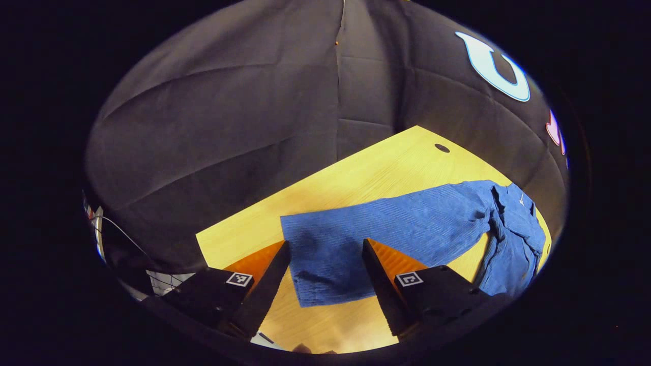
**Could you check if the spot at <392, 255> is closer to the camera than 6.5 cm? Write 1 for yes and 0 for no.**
0

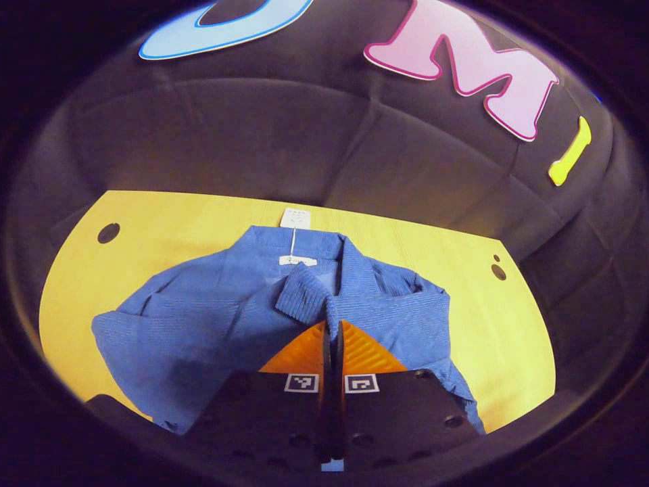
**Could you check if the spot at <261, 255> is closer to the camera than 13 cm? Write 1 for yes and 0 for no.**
0

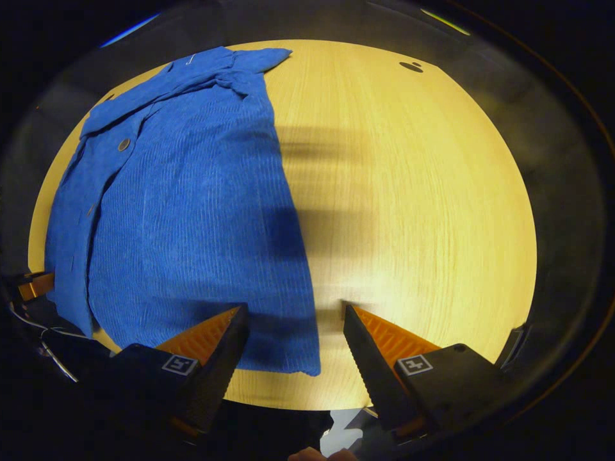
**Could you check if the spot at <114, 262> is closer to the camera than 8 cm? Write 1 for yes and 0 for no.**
0

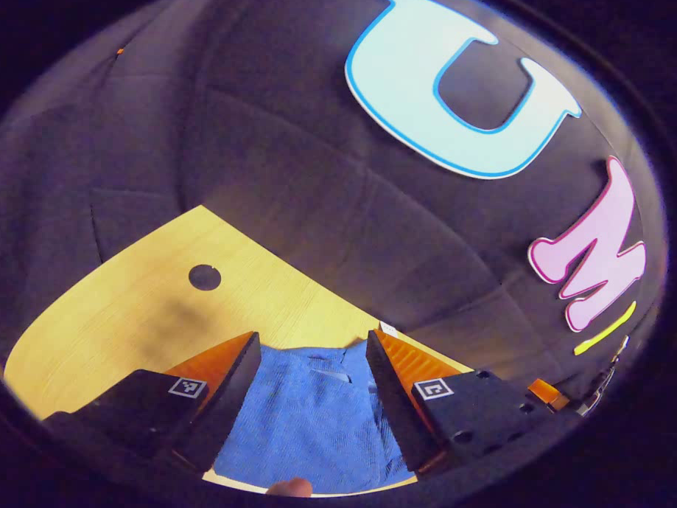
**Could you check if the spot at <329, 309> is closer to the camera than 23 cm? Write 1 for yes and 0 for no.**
0

